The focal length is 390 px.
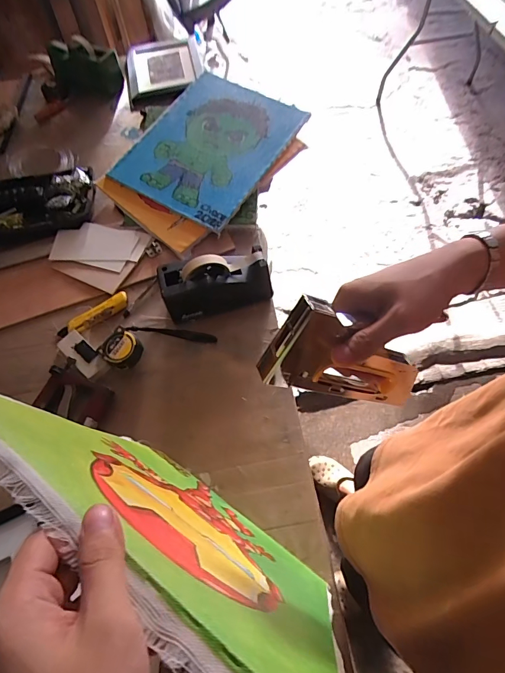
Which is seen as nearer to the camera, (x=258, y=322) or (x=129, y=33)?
(x=258, y=322)

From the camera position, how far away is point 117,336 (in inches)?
27.55

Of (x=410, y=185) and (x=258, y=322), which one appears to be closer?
(x=258, y=322)

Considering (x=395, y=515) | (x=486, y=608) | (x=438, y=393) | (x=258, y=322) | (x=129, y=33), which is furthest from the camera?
(x=129, y=33)

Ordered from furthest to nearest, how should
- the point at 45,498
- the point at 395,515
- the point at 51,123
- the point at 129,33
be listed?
the point at 129,33 > the point at 51,123 > the point at 395,515 > the point at 45,498

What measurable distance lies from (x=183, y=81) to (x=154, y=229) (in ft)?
1.913

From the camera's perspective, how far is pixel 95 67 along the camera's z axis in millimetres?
1067

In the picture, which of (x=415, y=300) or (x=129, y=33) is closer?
(x=415, y=300)

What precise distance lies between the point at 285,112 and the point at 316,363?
33.00 inches

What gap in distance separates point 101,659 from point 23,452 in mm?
132

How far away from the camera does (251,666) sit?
0.183m

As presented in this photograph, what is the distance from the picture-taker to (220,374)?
2.296 feet

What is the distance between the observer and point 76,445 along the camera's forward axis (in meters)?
0.342

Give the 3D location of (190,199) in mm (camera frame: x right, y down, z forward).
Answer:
(-136, -303, 851)

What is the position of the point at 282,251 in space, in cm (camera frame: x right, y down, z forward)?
(13.9, -39.9, 180.3)

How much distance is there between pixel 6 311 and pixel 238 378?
49.7cm

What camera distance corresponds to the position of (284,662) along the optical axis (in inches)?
8.34

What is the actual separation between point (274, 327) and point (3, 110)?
1.012 metres

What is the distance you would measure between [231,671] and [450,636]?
24.9cm

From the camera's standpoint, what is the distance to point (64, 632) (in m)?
0.169

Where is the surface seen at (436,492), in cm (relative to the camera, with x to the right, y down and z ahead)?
(16.6, 14.1, 34.8)

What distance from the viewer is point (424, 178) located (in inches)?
77.12

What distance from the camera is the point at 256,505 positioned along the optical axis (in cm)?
59.8
